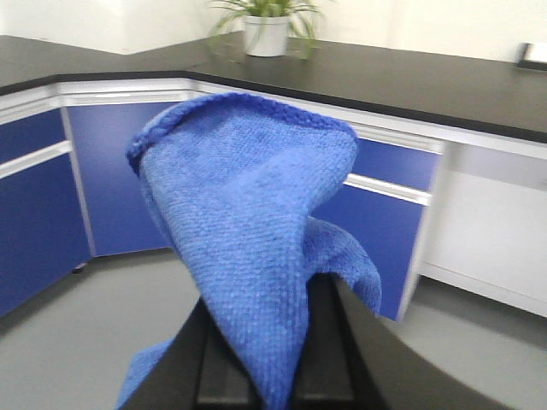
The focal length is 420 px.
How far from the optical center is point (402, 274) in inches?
48.20

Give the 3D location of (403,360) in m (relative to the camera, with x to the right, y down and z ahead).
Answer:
(0.023, 0.029, 0.073)

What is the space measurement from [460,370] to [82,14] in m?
1.656

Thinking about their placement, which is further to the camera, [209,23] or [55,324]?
[209,23]

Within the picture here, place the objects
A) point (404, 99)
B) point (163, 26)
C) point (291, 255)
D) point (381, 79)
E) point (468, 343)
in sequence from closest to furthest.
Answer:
point (291, 255), point (404, 99), point (381, 79), point (468, 343), point (163, 26)

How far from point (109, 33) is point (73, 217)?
62.8 cm

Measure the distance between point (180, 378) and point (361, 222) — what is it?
1183 millimetres

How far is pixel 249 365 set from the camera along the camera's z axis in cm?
8.0

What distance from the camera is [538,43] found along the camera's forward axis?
1.403 meters

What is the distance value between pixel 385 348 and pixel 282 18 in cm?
145.7

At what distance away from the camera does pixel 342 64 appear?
4.565 ft

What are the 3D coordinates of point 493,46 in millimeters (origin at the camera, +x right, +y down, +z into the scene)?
(774, -508, 1485)

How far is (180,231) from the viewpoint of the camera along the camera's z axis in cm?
10.2

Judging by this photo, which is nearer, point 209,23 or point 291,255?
point 291,255

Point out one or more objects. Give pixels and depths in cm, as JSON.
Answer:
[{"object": "white panel", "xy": [487, 231], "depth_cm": 141.3}, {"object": "black worktop", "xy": [410, 80], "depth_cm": 122.3}, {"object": "blue cloth", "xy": [248, 221], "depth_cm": 9.7}, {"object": "potted plant", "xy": [266, 26], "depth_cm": 139.6}]

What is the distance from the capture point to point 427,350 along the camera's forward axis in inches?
52.16

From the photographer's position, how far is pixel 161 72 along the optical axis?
1282mm

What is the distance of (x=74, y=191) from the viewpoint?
1419 millimetres
